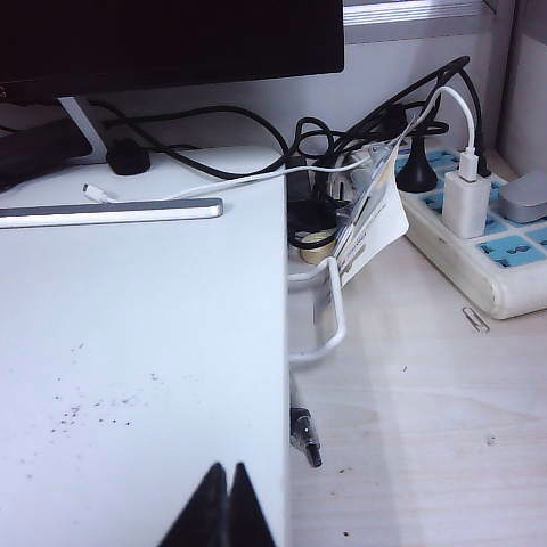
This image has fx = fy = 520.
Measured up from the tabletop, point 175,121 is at 7.4 cm.
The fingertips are 14.5 cm off the tabletop.
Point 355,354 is 0.0 cm above the tabletop.
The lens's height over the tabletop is 22.7 cm.
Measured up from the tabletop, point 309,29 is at 16.9 cm.
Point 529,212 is 4.2 cm above the tabletop.
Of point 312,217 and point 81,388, point 81,388 is higher.
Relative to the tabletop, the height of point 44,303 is 5.6 cm.
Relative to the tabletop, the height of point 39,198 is 5.9 cm.
